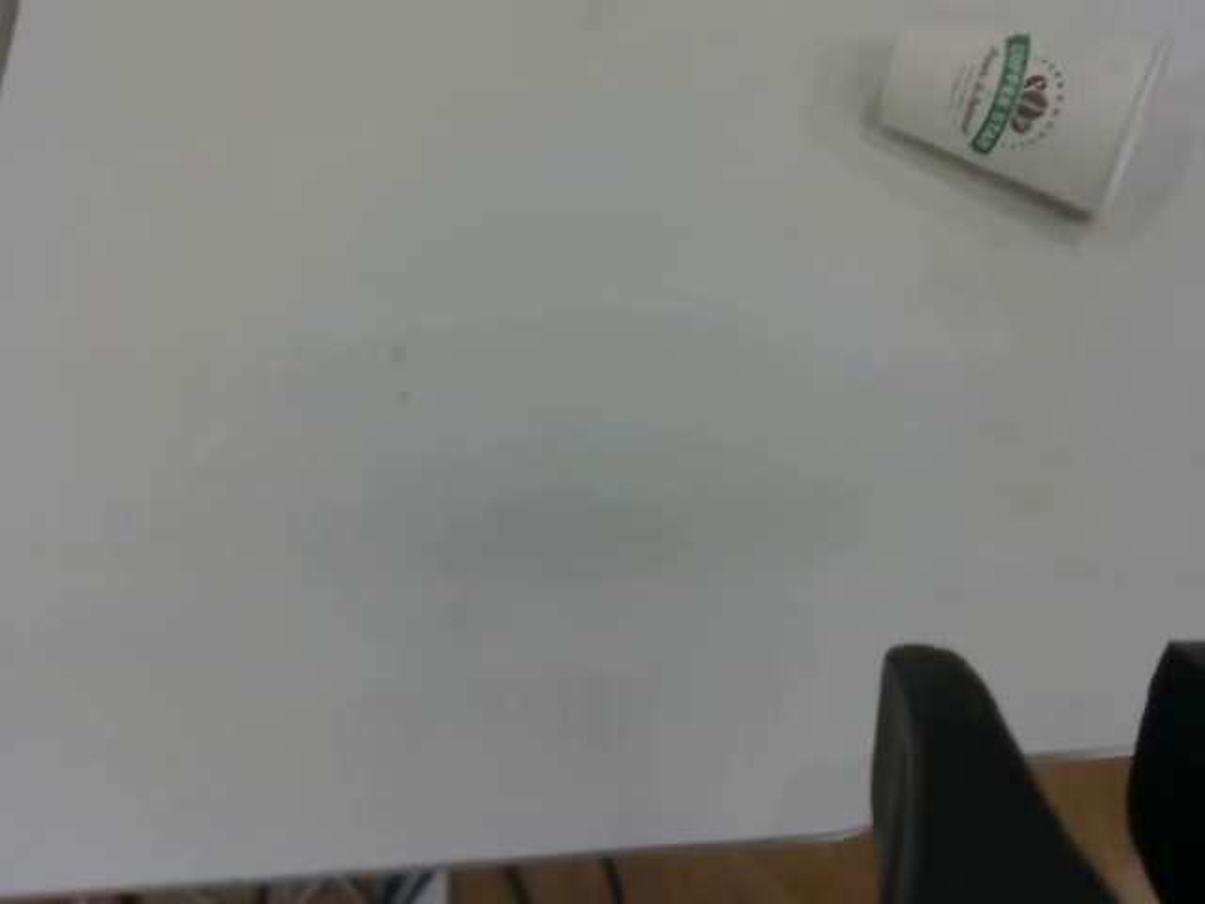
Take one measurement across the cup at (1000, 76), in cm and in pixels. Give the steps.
Physical size ≈ 12.4 cm
Edges: (899, 39), (1140, 129)
Apparent size = √((1140 − 899)² + (129 − 39)²) = 257 px
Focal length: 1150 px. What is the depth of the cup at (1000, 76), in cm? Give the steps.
Depth = focal length × physical size ÷ apparent size = 1150 × 12.4 ÷ 257 = 55.5 cm
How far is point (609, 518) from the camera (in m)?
0.521
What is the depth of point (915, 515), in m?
0.519
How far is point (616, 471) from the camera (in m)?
0.531
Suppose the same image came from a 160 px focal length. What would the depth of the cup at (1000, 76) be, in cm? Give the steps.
Depth = focal length × physical size ÷ apparent size = 160 × 12.4 ÷ 257 = 7.7 cm
